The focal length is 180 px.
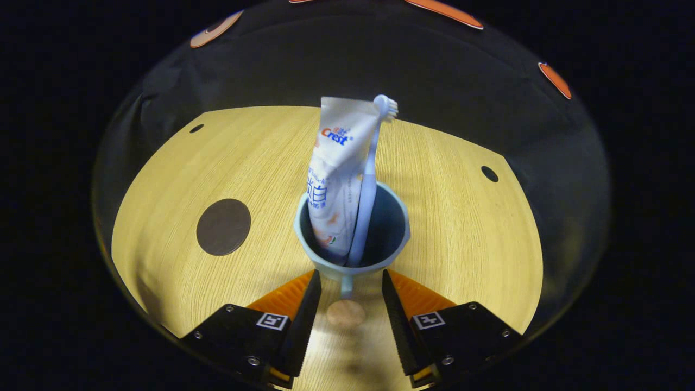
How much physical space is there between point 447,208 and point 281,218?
242 mm

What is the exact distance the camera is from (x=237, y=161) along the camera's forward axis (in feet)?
0.90

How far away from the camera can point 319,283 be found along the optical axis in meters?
0.14

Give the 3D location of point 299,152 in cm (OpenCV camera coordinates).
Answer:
(-8.8, -9.7, 29.2)

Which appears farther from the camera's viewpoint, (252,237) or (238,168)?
(238,168)

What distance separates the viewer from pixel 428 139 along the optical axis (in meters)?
0.36

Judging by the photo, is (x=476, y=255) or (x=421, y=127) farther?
(x=421, y=127)

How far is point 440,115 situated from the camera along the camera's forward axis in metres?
0.35

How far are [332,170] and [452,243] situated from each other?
20.8cm

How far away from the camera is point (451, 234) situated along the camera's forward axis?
213mm

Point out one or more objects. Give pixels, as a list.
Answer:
- round wooden knob (345, 314)

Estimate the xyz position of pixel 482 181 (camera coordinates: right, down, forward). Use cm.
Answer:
(28.8, -4.8, 29.1)

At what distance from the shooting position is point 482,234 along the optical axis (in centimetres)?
21.3

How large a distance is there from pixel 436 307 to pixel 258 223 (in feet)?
0.71

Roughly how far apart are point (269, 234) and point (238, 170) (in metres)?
0.16

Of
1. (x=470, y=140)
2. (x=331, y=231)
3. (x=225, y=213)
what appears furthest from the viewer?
(x=470, y=140)

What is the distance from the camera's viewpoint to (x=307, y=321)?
88 millimetres

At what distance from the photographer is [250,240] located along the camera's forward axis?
0.19 meters
